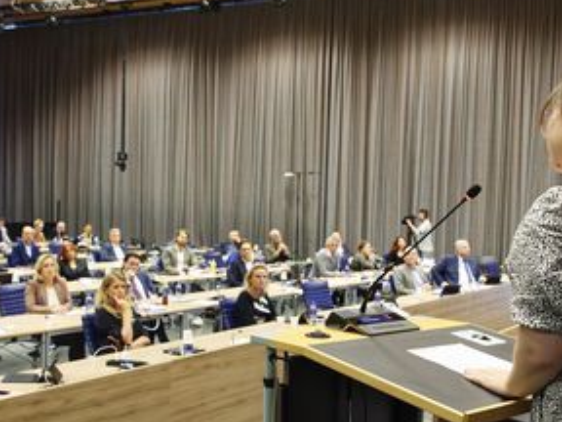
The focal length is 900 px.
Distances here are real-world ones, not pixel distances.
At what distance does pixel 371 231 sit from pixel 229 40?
5.21 metres

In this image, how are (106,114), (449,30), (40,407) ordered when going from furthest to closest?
(106,114), (449,30), (40,407)

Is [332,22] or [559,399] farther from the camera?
[332,22]

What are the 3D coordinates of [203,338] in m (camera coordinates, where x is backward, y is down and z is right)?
(-5.50, 0.79, -0.48)

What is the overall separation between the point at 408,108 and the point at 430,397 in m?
16.0

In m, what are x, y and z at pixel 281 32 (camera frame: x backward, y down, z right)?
(-18.72, -3.66, 0.00)

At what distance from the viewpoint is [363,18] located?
17805 millimetres

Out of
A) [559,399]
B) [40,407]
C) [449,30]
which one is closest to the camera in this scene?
[559,399]

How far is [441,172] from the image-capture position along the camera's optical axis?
16946 millimetres

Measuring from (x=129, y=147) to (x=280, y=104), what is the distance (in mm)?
3849

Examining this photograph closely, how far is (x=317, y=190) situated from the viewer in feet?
59.8

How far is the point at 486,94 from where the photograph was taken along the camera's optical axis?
16655 mm

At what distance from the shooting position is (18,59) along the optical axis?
22.0 metres

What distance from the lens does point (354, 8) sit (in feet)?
58.7

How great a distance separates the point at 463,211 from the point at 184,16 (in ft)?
24.8

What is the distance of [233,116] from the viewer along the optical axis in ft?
63.2

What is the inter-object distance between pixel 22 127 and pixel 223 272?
1168 cm

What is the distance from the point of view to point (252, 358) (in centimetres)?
544

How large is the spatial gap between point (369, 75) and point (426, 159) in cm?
206

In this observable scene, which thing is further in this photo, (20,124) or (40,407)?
(20,124)

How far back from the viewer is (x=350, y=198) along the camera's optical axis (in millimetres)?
17894

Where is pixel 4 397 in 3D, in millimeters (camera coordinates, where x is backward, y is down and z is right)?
(-3689, 788, -1170)
